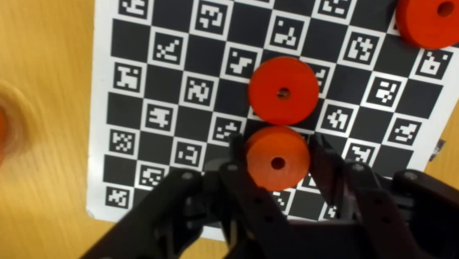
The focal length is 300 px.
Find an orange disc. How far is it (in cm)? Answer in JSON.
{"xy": [277, 148], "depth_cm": 16.0}
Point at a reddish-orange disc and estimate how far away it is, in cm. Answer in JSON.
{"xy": [284, 84], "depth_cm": 15.4}
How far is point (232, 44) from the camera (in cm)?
15.9
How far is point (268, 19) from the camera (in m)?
0.155
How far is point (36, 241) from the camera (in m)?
0.213
